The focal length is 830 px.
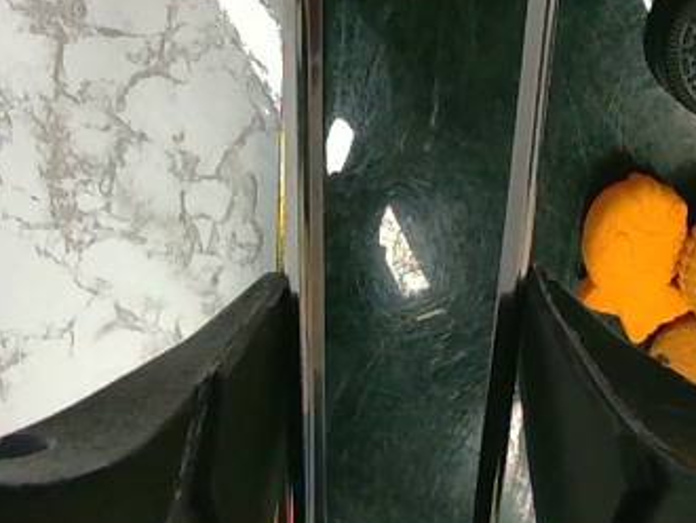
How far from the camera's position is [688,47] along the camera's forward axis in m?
0.227

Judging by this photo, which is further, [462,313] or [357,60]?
[462,313]

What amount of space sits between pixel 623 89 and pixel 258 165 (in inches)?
4.69

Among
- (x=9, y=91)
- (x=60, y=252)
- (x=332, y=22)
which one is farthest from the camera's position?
(x=60, y=252)

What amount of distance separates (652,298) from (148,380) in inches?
8.16

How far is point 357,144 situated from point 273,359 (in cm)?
15.1

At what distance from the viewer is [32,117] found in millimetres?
271

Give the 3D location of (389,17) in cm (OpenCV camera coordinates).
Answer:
(1.2, -7.3, 24.4)

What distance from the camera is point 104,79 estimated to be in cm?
26.3

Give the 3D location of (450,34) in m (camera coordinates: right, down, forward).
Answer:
(0.031, -0.069, 0.244)

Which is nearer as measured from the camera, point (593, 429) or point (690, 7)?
point (593, 429)

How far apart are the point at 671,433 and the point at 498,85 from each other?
0.615ft

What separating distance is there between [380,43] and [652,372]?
174 mm

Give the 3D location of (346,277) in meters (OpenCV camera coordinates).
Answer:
(0.000, 0.005, 0.287)

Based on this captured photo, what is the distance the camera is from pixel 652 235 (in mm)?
249

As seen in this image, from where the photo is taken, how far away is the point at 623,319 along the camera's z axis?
0.899ft

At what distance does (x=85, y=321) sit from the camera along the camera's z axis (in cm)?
30.6

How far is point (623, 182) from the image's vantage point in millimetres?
249

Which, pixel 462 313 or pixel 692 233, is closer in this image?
pixel 692 233

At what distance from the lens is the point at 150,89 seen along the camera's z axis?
263 millimetres

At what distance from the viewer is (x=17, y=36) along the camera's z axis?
0.259 m

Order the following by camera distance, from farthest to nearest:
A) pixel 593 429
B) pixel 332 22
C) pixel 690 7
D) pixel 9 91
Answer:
pixel 9 91
pixel 332 22
pixel 690 7
pixel 593 429

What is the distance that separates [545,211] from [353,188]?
6.4 cm
